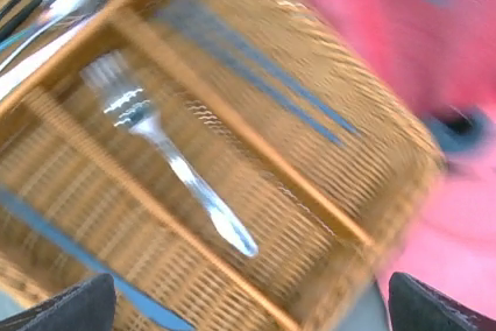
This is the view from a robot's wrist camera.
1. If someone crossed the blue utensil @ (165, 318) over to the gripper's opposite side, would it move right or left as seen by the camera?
right
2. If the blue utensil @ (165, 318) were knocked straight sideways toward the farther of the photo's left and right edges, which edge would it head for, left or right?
right
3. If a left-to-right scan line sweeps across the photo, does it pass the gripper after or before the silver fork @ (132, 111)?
after
